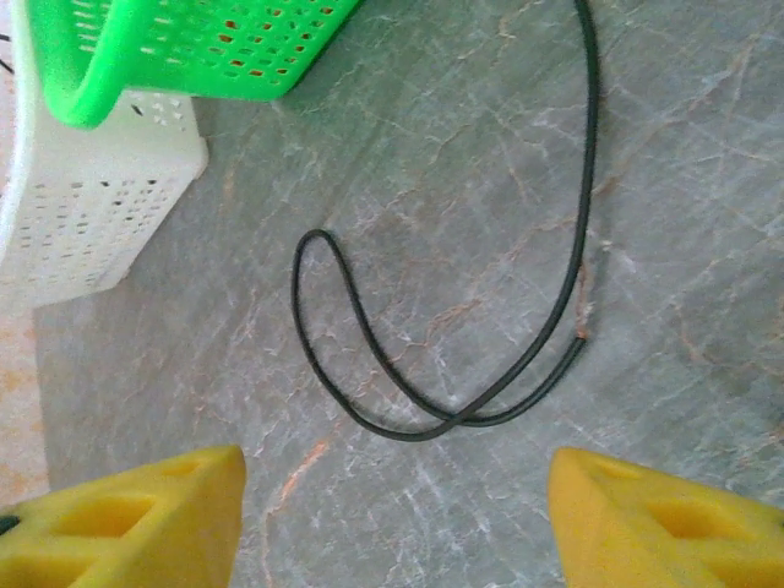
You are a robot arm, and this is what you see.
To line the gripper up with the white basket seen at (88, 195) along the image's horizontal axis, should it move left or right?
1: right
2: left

2

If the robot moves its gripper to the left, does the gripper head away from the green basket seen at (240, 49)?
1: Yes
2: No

2

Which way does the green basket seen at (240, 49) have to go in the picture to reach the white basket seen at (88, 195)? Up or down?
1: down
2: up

1

